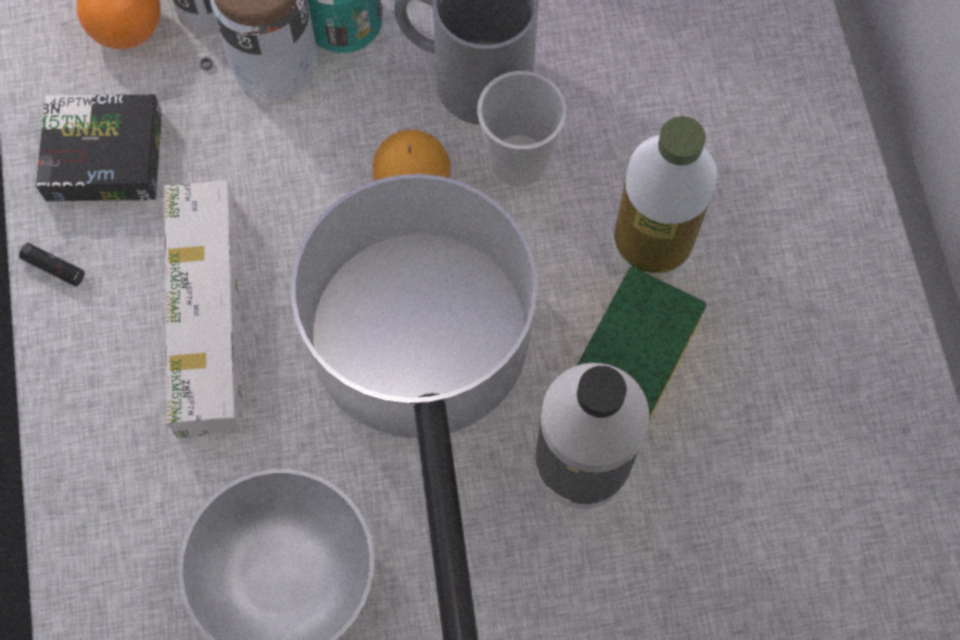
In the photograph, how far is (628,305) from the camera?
1.029m

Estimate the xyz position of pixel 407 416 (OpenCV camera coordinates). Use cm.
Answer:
(-5.0, 6.7, 97.8)

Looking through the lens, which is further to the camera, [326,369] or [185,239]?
[185,239]

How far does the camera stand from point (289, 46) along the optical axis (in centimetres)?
106.7

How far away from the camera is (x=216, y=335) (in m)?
1.021

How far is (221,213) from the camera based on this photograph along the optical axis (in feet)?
3.464

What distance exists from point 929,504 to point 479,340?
13.66 inches

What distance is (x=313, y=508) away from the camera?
1.003 meters

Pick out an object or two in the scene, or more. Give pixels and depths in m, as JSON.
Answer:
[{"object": "bottle", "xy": [665, 199], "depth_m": 0.959}, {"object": "box", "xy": [99, 148], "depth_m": 1.086}]

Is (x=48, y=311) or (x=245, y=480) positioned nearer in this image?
(x=245, y=480)

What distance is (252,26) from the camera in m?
1.036

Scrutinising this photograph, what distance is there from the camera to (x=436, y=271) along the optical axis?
1.077m

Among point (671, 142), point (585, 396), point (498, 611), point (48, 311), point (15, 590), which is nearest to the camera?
point (585, 396)

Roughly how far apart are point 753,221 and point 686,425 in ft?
0.576

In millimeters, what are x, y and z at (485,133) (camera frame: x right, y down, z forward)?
(4, -137, 1037)

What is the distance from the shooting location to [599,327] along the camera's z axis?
3.355 ft

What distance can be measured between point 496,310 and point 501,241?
59 millimetres

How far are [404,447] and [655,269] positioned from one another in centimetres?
22.9
